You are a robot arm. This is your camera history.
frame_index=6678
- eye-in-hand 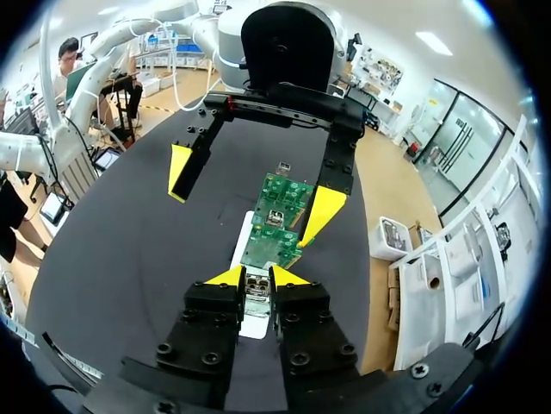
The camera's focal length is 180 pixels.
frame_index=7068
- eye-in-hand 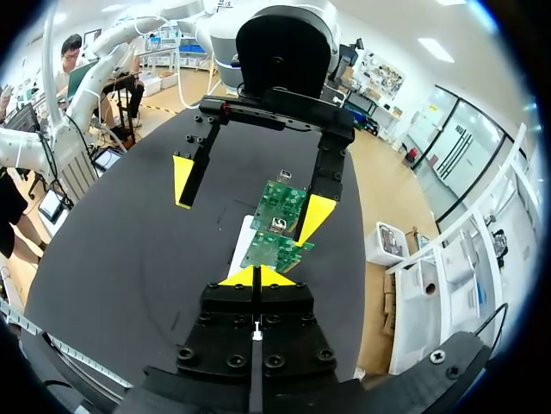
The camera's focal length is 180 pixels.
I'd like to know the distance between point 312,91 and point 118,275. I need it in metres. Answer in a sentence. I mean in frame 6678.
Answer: Between point 312,91 and point 118,275, the distance is 0.364m.
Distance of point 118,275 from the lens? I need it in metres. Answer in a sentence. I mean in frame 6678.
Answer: The camera is separated from point 118,275 by 0.214m.
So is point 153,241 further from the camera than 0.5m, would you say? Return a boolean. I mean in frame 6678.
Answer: false
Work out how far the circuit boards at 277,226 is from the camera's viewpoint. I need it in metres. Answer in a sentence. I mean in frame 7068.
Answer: The circuit boards at 277,226 is at a depth of 0.180m.
